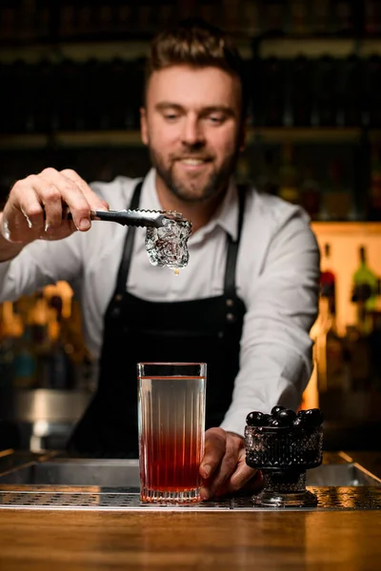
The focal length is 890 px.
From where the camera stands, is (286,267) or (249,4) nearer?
(286,267)

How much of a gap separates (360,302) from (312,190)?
1.68 feet

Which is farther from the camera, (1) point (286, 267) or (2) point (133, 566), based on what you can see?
(1) point (286, 267)

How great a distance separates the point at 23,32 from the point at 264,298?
228 cm

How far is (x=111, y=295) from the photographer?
2.23 meters

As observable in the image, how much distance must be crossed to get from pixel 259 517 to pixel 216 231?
1.23 meters

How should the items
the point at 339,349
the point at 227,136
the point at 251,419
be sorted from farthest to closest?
the point at 339,349
the point at 227,136
the point at 251,419

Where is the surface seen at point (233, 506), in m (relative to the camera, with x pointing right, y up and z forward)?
(0.06, -0.29, 1.17)

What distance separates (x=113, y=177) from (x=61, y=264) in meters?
1.54

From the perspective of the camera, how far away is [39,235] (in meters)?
1.58

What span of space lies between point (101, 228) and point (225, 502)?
117 cm

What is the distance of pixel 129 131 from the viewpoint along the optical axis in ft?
11.9

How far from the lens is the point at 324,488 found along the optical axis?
1331 millimetres

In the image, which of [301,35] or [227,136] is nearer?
[227,136]

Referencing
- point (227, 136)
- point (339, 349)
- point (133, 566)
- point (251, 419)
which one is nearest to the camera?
point (133, 566)

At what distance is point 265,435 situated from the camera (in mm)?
1161

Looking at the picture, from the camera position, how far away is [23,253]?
215 centimetres

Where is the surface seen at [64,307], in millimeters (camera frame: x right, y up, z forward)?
(-531, -94, 3727)

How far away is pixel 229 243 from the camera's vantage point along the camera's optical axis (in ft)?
7.28

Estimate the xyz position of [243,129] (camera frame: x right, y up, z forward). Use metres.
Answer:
(0.13, 0.38, 2.18)

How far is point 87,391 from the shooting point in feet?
10.8

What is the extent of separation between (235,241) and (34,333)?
1.65m

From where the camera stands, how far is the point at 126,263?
87.4 inches
